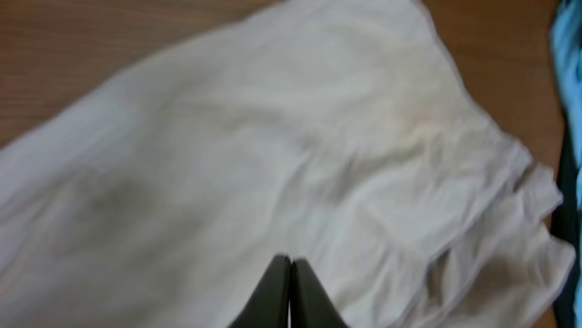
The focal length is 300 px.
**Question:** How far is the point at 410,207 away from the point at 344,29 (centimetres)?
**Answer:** 18.2

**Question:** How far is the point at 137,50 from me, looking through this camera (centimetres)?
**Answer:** 19.9

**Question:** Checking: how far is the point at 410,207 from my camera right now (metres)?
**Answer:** 0.297

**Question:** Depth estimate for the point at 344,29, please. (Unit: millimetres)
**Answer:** 262

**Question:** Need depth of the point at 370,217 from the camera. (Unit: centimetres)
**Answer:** 27.8

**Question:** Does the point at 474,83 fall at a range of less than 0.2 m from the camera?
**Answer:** No.

